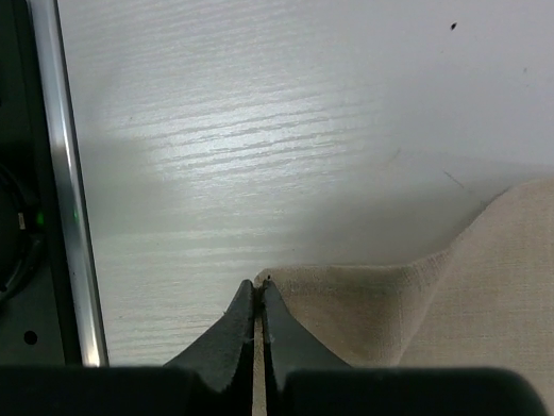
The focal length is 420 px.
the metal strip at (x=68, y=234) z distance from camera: 7.1 inches.
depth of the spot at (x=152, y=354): 7.2 inches.
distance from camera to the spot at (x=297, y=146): 6.8 inches.
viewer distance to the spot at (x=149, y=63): 6.9 inches.
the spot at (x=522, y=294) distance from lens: 6.7 inches.
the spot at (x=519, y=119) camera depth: 6.5 inches.
